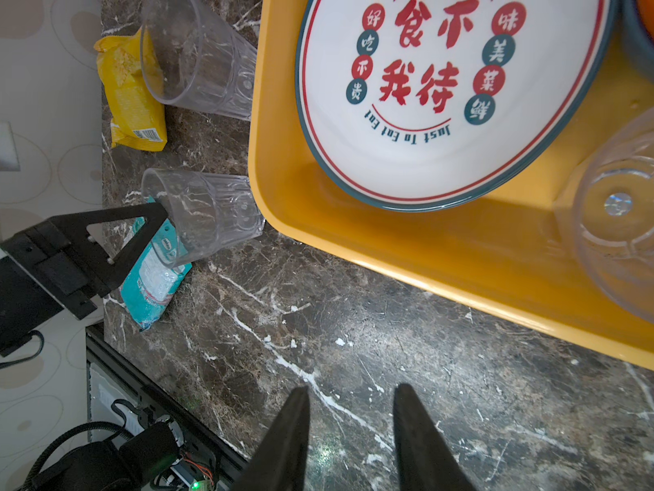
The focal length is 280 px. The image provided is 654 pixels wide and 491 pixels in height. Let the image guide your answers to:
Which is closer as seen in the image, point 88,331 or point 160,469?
point 160,469

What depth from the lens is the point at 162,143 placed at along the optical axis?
0.383 meters

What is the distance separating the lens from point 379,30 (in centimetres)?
20.3

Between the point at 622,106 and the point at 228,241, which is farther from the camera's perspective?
the point at 228,241

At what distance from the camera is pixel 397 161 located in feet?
0.658

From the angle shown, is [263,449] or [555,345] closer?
[263,449]

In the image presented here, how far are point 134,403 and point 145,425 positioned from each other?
2.24 inches

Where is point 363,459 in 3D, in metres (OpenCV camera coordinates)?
(0.040, 0.208, 0.285)

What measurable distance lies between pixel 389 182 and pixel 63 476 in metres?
0.477

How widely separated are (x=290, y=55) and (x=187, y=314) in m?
0.355

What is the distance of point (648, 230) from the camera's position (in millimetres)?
149

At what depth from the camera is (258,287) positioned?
1.115ft

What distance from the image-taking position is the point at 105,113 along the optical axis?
484 mm

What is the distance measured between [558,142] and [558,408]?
17.9 cm

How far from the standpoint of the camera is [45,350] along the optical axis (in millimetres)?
576

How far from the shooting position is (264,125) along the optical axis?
0.222m

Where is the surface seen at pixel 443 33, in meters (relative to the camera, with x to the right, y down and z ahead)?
(0.080, -0.135, 0.178)
